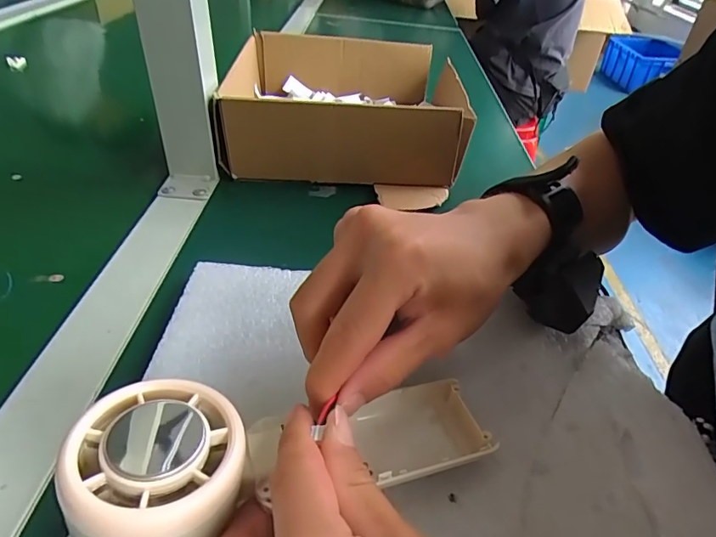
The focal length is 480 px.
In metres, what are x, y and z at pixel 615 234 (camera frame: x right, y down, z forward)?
(0.191, -0.026, 0.346)

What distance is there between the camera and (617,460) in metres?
0.222

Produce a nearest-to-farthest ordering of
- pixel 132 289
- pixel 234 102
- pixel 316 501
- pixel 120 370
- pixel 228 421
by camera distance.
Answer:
pixel 316 501 < pixel 228 421 < pixel 120 370 < pixel 132 289 < pixel 234 102

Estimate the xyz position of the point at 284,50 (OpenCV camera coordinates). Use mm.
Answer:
(-82, -246, 545)

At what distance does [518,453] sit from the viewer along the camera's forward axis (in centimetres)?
22.5

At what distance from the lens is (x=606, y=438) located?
23.1cm

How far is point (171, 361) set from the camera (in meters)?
0.255

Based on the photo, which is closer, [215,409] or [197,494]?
[197,494]

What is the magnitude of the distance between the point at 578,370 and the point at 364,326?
15.2 cm

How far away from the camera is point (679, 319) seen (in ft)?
4.705

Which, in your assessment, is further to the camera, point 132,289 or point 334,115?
point 334,115

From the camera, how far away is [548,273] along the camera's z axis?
27.5 centimetres

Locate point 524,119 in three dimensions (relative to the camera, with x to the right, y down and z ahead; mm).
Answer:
(472, -422, 1333)

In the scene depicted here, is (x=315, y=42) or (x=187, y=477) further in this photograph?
(x=315, y=42)

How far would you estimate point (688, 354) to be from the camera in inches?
13.17

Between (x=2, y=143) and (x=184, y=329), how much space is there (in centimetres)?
155.7

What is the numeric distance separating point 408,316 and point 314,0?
3.581 feet

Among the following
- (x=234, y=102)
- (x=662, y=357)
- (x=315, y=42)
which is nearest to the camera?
(x=234, y=102)

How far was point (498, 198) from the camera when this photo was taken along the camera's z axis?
272 mm

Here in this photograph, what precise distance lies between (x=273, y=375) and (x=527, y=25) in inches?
49.49

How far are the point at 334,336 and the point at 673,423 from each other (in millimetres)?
188

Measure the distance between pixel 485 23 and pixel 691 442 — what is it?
144.2 centimetres

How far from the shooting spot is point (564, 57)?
1.269 m
